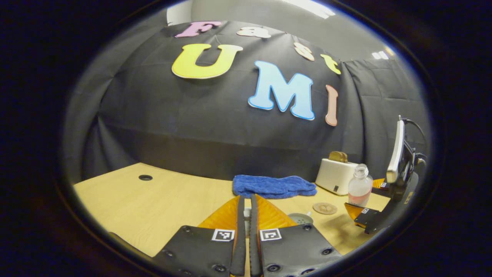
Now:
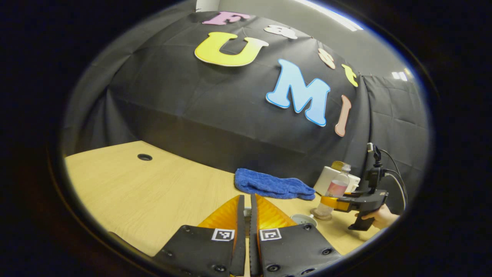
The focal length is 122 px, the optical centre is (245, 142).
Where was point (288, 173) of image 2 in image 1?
[286, 172]
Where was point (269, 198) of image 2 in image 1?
[268, 199]
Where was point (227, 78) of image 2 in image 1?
[208, 90]
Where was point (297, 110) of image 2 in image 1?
[282, 109]
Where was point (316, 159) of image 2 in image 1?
[313, 153]
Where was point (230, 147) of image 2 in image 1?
[224, 156]
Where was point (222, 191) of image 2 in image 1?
[221, 199]
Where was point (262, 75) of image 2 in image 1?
[241, 80]
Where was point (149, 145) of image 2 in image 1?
[148, 166]
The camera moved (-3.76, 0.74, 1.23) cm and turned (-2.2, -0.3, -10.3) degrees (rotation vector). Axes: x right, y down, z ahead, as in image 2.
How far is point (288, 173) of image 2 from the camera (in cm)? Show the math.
In image 1: (286, 172)
Lens distortion: too large to triangulate
Depth: about 58.2 cm
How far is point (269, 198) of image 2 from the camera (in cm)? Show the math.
In image 1: (268, 199)
Lens distortion: too large to triangulate
Depth: about 37.1 cm
